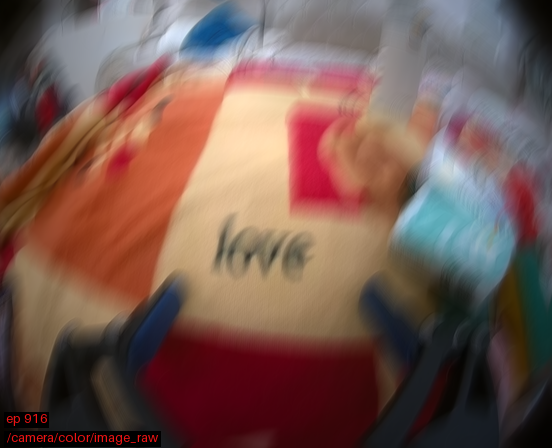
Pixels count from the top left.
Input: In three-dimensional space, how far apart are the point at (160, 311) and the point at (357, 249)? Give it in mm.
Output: around 113mm
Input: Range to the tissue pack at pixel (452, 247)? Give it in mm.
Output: around 80mm
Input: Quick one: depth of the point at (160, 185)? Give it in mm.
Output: around 150mm
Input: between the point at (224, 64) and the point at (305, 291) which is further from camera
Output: the point at (224, 64)
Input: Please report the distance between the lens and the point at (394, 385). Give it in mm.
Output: around 73mm
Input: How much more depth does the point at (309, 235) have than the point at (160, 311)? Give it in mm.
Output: around 47mm
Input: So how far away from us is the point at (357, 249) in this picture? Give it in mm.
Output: around 122mm
